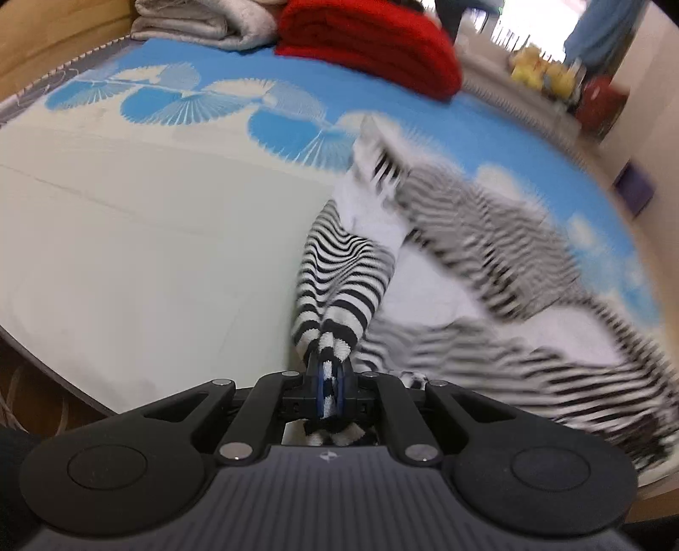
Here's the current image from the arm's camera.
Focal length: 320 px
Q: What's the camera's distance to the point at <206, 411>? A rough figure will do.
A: 7 cm
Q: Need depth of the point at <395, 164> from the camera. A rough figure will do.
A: 45 cm
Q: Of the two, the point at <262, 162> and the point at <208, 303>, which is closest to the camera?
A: the point at <208, 303>
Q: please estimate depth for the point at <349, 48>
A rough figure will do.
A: 73 cm
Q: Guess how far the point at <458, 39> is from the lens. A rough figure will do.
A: 101 cm
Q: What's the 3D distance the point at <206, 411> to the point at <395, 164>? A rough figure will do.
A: 45 cm
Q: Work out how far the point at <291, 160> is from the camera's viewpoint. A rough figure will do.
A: 45 cm
